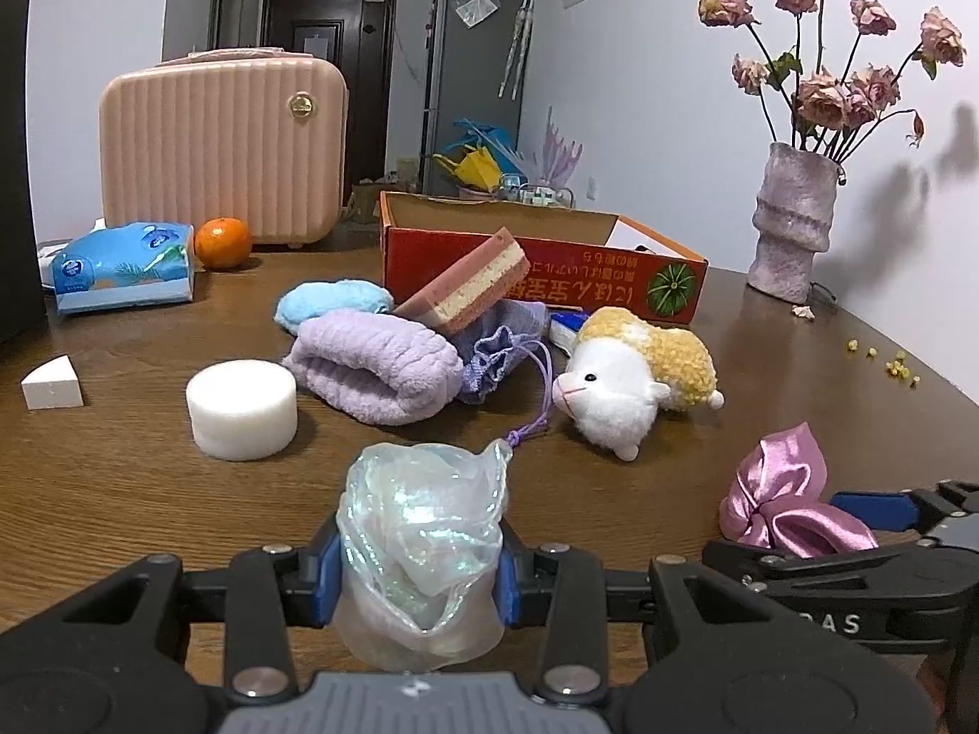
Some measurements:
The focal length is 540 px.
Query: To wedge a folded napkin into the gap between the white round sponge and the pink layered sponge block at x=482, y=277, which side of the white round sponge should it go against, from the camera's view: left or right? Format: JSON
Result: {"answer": "right"}
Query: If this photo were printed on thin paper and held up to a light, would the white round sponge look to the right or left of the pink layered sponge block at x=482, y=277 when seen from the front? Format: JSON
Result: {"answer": "left"}
